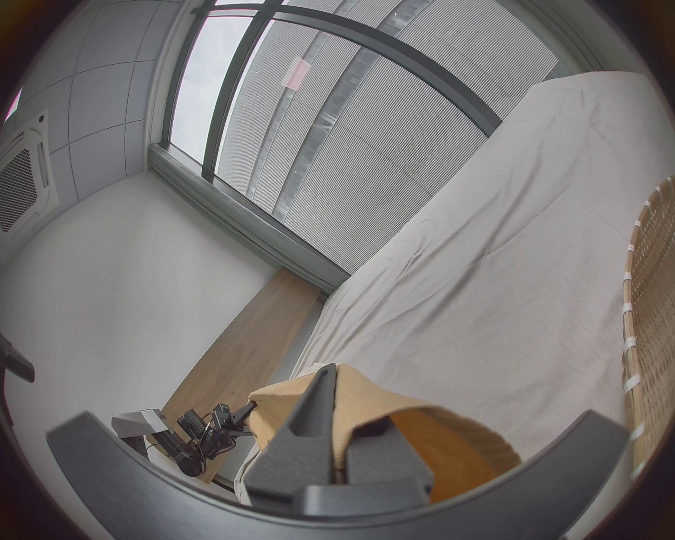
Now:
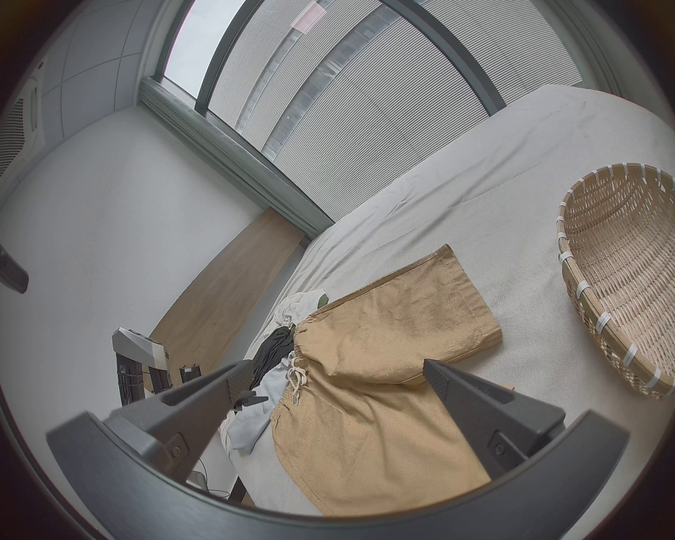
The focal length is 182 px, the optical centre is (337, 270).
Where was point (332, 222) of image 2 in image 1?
[347, 275]
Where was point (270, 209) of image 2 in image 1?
[283, 268]
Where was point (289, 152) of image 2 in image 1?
[299, 208]
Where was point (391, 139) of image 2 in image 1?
[393, 184]
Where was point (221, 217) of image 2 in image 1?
[235, 281]
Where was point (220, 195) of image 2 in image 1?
[234, 259]
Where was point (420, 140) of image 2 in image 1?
[423, 179]
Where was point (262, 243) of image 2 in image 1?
[277, 305]
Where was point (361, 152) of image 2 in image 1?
[366, 202]
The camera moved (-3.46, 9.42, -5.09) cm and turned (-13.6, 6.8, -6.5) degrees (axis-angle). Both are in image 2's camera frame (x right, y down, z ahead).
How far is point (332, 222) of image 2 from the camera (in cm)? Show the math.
Same point in image 1: (347, 275)
Lens distortion: small
With the camera's turn undone = (347, 275) rotated by (13.6, -6.8, 6.5) degrees = (327, 231)
Disparity in y = 231 - 222 = 9 px, too small to triangulate
Estimated depth ≈ 145.9 cm
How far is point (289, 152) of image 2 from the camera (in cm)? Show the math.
Same point in image 1: (299, 208)
Lens distortion: too large to triangulate
Estimated depth ≈ 119.6 cm
